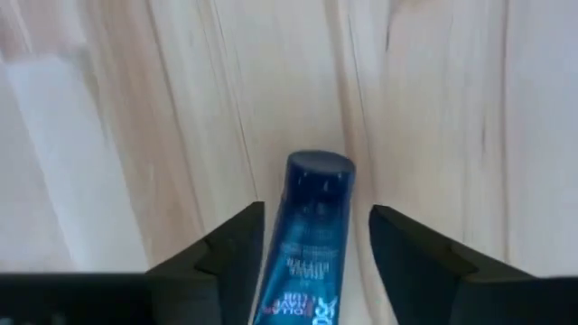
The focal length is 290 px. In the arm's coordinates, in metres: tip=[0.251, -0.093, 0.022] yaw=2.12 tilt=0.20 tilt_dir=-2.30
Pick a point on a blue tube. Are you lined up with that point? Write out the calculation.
Blue tube: pixel (300, 296)
Where the gripper would land: (317, 213)
Gap right in the picture ≈ -0.006 m
Gap up in the picture ≈ -0.023 m
Picture right, in the arm's axes = (cos(yaw), sin(yaw)) = (cos(2.12), sin(2.12)) = (-0.522, 0.853)
Picture up, in the arm's axes = (-sin(yaw), cos(yaw)) = (-0.853, -0.522)
Move = gap right × picture right + gap up × picture up = -0.006 × (-0.522, 0.853) + (-0.023) × (-0.853, -0.522) = (0.023, 0.007) m
Goal = tip + move = (0.251, -0.093) + (0.023, 0.007) = (0.274, -0.086) m
Distance to move = √(0.023² + 0.007²) = 0.024 m
Lined up (within 0.02 m)? 0.024 ≥ 0.02, so no
